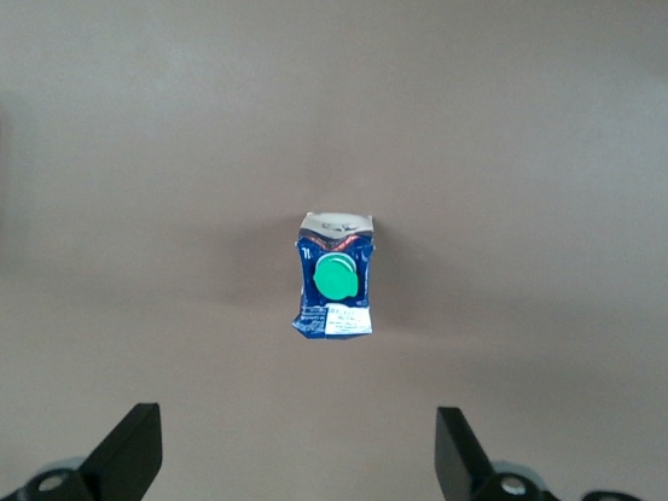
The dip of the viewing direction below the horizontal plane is 79 deg.
